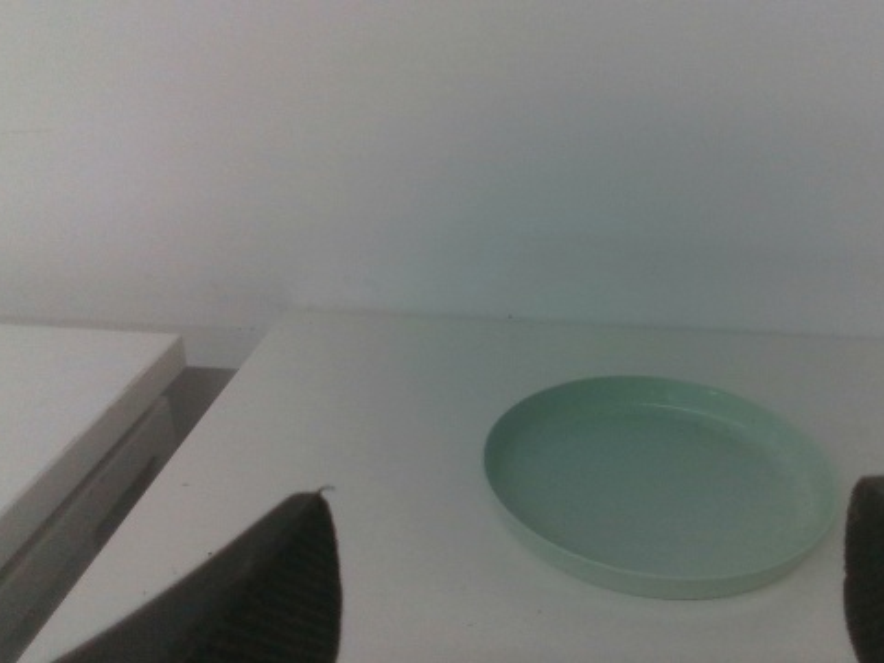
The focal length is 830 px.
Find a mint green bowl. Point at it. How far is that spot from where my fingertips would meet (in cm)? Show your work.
Where the fingertips would meet: at (592, 548), depth ≈ 11.9 cm
Mint green bowl: at (665, 490), depth ≈ 46.1 cm
Ahead = object depth − fingertip depth = 46.1 − 11.9 = 34.2 cm
Right of the fingertips ≈ 5.2 cm
Down from the fingertips ≈ 5.7 cm
Distance = √(ahead² + right² + down²) = √(34.2² + 5.2² + 5.7²) = 35.1 cm
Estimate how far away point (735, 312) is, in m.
0.656
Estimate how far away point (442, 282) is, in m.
0.647
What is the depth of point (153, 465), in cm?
56.4
